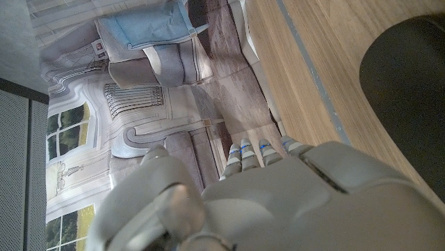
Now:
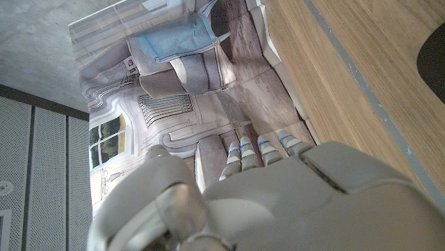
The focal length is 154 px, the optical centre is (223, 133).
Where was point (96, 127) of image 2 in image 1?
[56, 115]
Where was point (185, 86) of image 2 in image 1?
[159, 77]
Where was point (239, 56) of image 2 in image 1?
[217, 50]
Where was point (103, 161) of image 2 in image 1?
[61, 153]
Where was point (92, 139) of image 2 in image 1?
[50, 128]
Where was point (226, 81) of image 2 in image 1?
[202, 76]
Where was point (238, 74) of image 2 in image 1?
[214, 70]
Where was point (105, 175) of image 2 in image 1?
[62, 168]
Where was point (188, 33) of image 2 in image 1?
[163, 20]
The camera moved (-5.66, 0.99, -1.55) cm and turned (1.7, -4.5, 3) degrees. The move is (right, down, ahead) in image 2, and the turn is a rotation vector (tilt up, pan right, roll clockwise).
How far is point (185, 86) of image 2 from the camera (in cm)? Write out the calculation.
Same point in image 1: (159, 77)
Lens distortion: small, but non-square pixels can throw off triangulation
Depth by eye ~ 65.1 cm
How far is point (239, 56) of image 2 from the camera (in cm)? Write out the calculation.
Same point in image 1: (217, 50)
Lens distortion: small, but non-square pixels can throw off triangulation
Depth by eye ~ 63.6 cm
